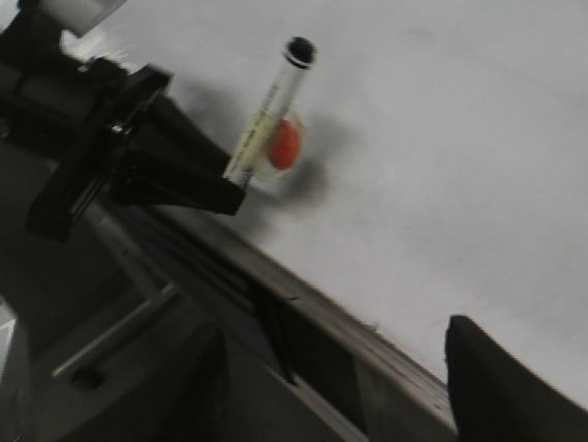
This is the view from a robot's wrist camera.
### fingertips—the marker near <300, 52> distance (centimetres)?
About 18.5 centimetres.

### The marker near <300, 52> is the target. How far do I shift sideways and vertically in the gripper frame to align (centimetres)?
Left 1.6 centimetres / up 5.8 centimetres.

